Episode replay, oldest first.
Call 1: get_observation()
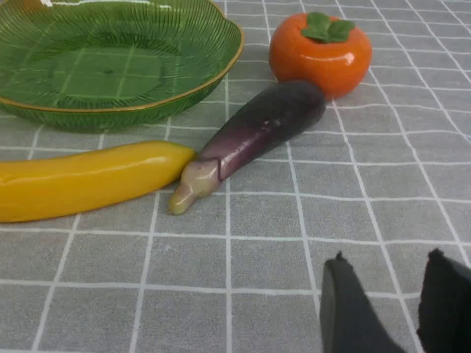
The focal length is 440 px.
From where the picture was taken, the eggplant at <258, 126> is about 31.7 centimetres away.
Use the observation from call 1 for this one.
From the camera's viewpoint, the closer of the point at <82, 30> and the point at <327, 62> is the point at <327, 62>.
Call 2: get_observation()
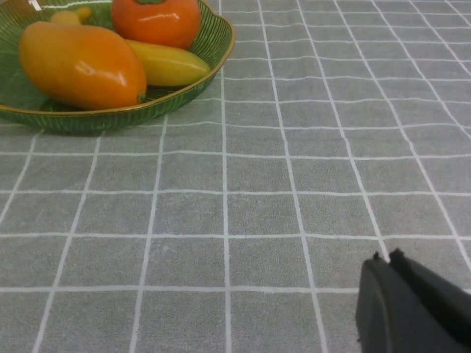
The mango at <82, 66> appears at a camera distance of 32.7 centimetres.
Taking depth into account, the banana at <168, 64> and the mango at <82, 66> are 7.8 centimetres apart.
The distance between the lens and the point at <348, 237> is 28.2 centimetres.
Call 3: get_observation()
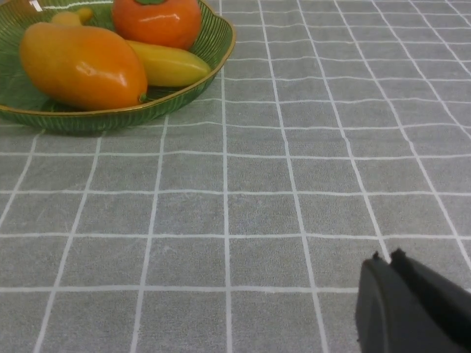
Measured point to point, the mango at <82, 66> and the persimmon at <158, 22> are 10.1 centimetres apart.
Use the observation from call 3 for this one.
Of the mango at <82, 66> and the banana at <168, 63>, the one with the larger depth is the banana.
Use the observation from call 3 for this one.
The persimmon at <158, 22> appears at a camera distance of 39.9 centimetres.
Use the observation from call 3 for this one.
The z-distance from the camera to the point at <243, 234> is 28.0 centimetres.
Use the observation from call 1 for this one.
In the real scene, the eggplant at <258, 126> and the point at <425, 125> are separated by 15.7 centimetres, point to point.
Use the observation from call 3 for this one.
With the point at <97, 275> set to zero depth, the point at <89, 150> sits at 8.1 centimetres.
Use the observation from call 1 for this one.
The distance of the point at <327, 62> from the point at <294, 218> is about 14.7 centimetres.
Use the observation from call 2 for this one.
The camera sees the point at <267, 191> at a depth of 30.9 centimetres.
